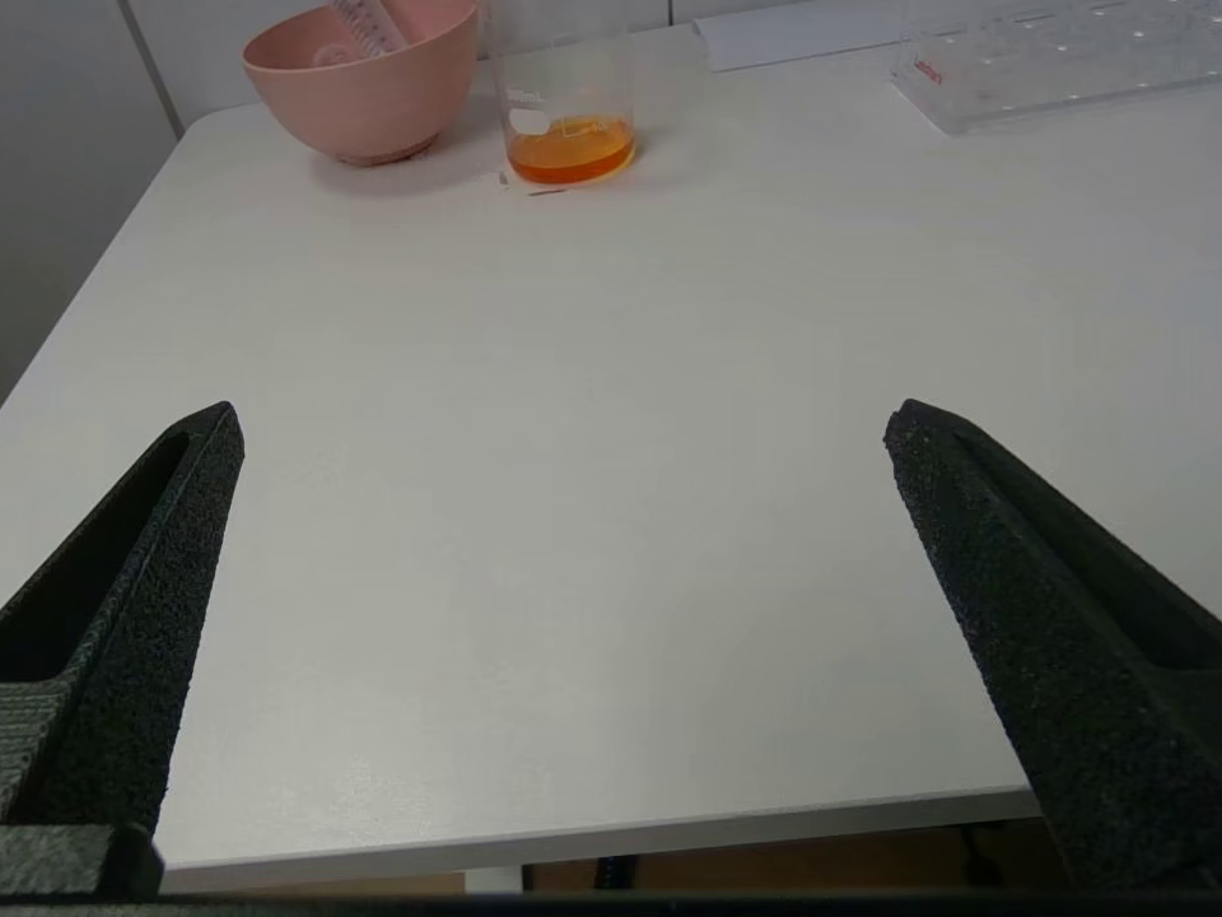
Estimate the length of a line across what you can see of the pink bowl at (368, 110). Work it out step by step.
Physical span ≈ 12.8 cm
Opposite edges: (252, 82), (470, 82)
Apparent span = 470 - 252 = 218 px
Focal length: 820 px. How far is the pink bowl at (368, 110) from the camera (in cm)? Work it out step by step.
Distance = focal length · physical span / apparent span = 820 · 12.8 / 218 = 48.1 cm
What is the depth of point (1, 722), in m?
0.069
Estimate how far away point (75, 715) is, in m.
0.072
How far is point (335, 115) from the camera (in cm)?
47.9
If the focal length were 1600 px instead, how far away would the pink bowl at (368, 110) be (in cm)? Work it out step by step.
Distance = focal length · physical span / apparent span = 1600 · 12.8 / 218 = 93.9 cm
